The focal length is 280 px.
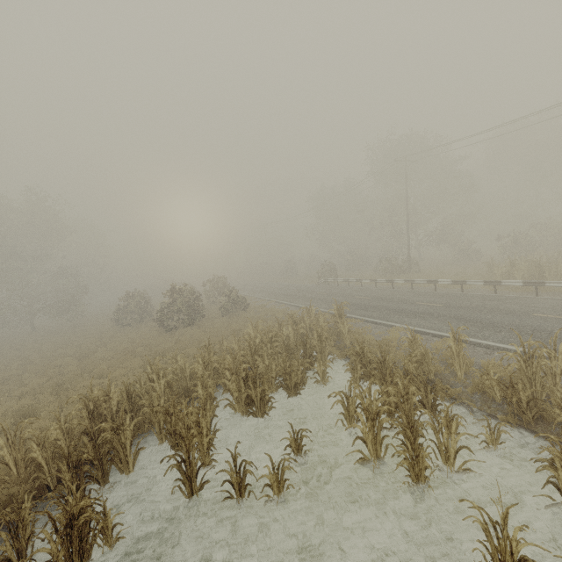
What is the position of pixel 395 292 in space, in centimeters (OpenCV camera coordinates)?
(879, 91, 2156)

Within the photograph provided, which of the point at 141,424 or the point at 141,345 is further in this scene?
the point at 141,345

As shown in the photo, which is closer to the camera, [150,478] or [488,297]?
[150,478]

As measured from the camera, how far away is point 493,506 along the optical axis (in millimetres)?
5375

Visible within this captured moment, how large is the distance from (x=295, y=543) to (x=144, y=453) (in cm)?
504

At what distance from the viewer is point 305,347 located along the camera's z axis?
36.9ft

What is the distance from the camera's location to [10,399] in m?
13.2

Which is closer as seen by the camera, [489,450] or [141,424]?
[489,450]

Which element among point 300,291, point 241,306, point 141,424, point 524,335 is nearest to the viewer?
point 141,424

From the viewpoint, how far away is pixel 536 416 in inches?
244

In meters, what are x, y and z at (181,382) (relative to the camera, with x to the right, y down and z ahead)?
(-3.91, 3.98, 11.02)

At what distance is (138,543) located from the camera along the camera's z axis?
18.2ft

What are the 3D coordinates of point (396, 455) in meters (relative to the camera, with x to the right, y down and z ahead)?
(2.89, 4.36, 7.03)

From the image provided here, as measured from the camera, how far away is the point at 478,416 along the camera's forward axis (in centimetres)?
723

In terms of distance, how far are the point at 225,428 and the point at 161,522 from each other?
301 cm

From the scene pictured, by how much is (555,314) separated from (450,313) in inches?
149

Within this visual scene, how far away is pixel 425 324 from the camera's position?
43.8 feet

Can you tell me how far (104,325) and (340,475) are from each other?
3099cm

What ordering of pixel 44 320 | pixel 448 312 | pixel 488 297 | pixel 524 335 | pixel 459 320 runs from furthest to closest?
pixel 44 320 → pixel 488 297 → pixel 448 312 → pixel 459 320 → pixel 524 335

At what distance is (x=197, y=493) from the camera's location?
6031 mm
